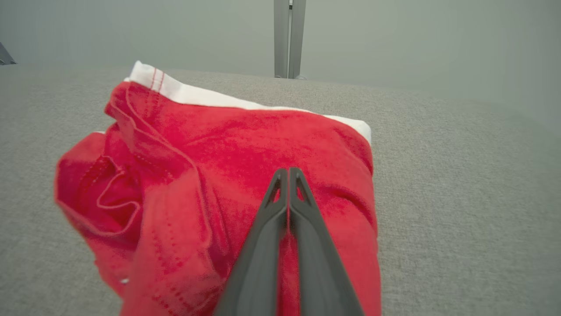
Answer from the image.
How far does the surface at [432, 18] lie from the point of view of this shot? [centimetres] 47.3 centimetres.
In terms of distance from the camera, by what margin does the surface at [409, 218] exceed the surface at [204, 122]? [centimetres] 3.1 centimetres.
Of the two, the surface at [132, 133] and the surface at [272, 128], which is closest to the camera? The surface at [132, 133].
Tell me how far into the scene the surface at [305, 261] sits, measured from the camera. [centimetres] 6.3 centimetres.
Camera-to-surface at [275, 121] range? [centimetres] 12.9 centimetres.
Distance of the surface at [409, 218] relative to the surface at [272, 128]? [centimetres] 12.1 centimetres.
